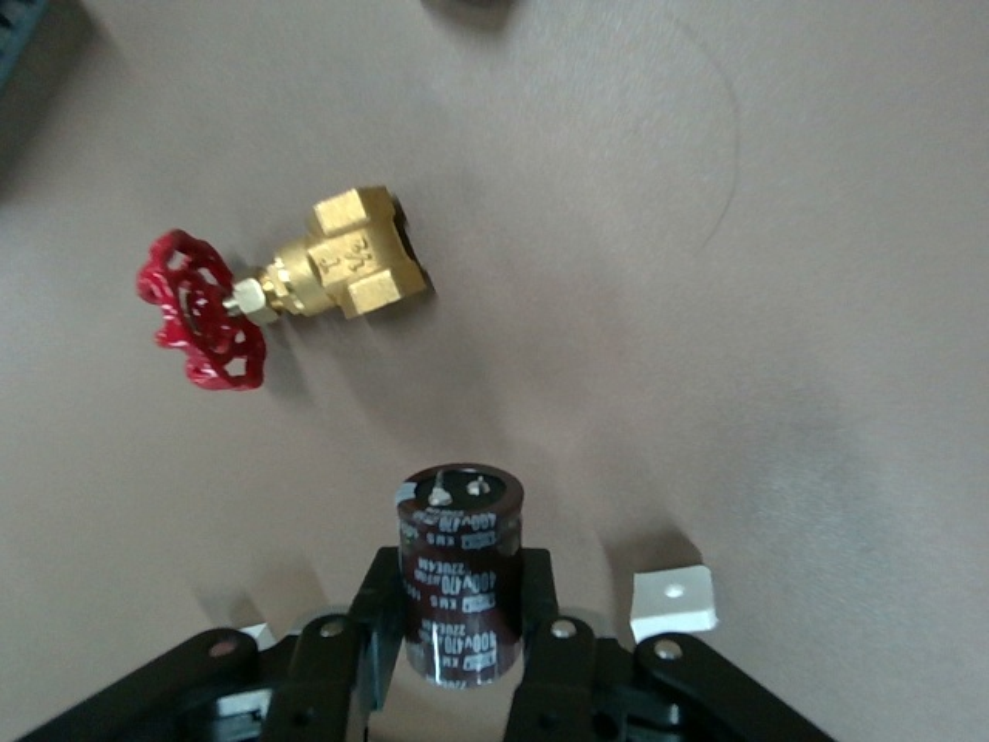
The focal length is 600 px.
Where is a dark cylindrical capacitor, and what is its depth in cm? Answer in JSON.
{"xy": [458, 509], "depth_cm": 13.6}
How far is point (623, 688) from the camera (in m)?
0.107
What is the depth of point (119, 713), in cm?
9.2
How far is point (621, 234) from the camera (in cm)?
17.9
